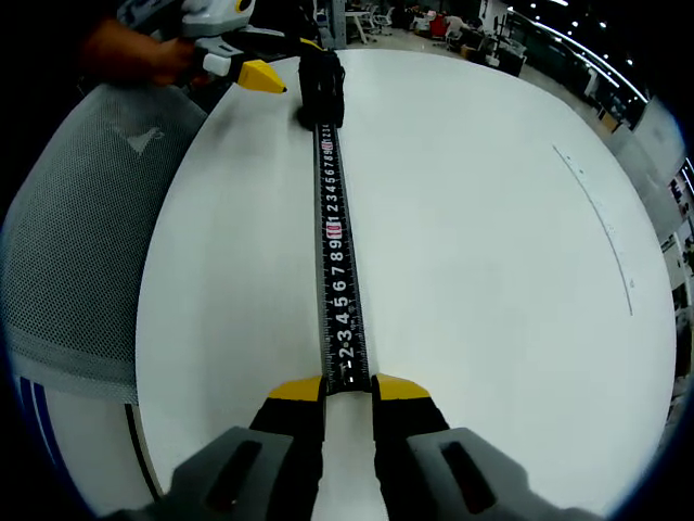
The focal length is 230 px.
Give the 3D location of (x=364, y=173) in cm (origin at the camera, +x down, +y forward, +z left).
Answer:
(-8.5, 19.2, -1.3)

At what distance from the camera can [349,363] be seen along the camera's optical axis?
0.380 ft

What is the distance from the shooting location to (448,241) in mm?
164

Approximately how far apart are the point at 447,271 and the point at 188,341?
20.4 centimetres

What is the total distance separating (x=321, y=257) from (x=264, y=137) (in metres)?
0.19

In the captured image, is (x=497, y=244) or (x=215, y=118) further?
(x=215, y=118)

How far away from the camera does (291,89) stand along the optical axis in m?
0.28

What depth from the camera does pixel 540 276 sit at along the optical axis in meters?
0.15

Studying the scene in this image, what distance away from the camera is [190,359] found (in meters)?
0.13

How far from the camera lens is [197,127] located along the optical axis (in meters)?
0.27

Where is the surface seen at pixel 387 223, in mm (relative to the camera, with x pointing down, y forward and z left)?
(-35, 171, -29)

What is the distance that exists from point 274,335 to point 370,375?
0.07 m

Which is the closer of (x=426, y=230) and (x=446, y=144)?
(x=426, y=230)

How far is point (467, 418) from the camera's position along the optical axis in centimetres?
11.4

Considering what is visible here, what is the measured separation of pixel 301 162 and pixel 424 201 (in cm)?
12.1

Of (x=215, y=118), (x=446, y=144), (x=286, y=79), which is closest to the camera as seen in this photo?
(x=446, y=144)

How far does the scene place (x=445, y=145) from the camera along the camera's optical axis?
210 millimetres

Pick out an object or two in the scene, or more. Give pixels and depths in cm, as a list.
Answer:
- dark numbered blade (331, 216): 16.1 cm
